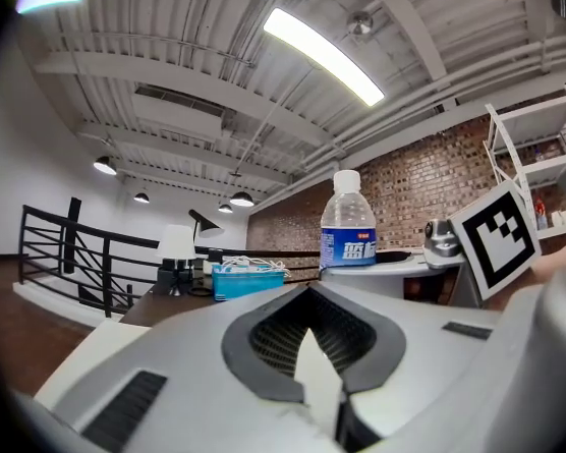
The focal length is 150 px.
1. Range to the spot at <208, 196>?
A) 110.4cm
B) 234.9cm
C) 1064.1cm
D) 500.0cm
D
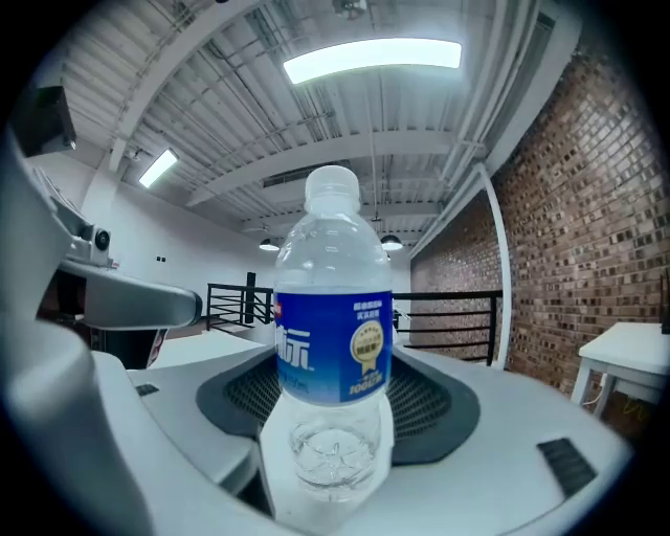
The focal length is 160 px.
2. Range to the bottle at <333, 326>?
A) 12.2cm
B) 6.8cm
B
